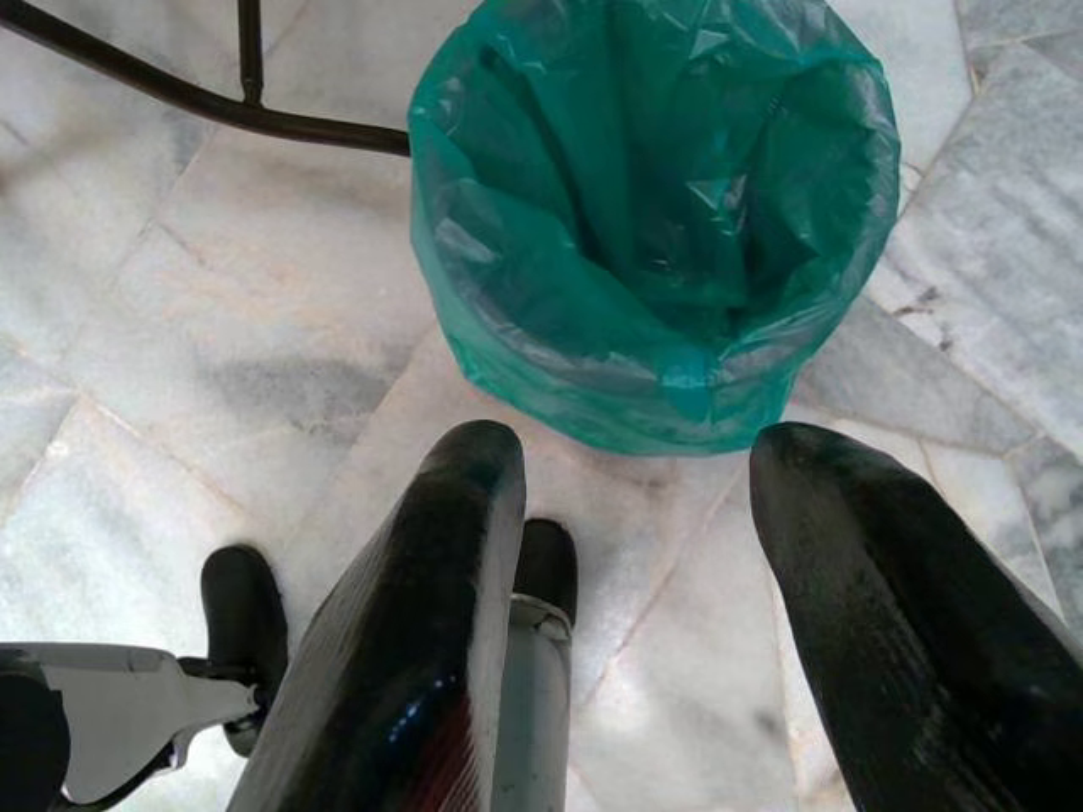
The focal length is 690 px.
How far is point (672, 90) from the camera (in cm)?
43.6
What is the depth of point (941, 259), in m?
0.66
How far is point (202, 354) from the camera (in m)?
0.68
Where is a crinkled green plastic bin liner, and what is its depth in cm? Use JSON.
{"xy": [659, 219], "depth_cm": 55.5}
